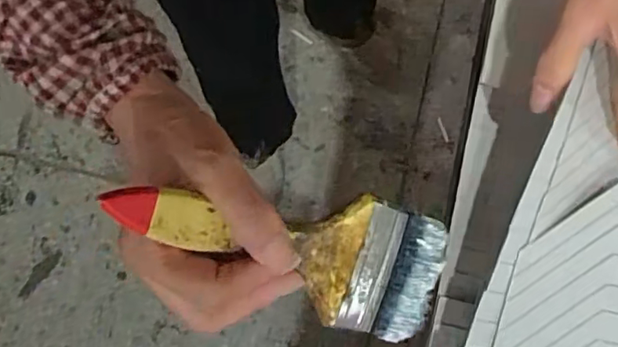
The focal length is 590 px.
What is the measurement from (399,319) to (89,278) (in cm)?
92.7

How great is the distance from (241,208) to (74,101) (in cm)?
10.4

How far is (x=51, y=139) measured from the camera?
3.836 ft

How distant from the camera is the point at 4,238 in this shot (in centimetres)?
114.8

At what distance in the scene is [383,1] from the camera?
119.8 centimetres

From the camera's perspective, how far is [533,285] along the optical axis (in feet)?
1.078

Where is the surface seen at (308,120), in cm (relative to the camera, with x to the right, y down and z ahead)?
(-0.1, -10.4, 115.6)

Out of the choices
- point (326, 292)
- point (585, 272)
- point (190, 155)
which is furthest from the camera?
point (585, 272)

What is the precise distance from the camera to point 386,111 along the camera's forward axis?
1156 mm

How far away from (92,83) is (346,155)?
881 mm

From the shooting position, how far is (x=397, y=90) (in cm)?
116.4

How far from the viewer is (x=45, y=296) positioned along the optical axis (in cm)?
111.6

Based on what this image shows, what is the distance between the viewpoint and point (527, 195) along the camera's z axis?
318mm

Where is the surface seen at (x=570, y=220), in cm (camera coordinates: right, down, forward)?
(15.0, 2.7, 33.6)

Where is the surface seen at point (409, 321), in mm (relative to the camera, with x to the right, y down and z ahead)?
(57, 84, 333)

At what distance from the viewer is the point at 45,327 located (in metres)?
1.092

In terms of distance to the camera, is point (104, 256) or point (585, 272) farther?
point (104, 256)

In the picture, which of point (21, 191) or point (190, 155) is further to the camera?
point (21, 191)

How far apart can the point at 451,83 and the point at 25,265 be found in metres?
0.903

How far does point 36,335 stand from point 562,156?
1044mm

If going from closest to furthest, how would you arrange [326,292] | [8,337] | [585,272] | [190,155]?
[190,155] < [326,292] < [585,272] < [8,337]

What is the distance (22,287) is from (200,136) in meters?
1.022

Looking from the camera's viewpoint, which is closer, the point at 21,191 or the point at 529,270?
the point at 529,270
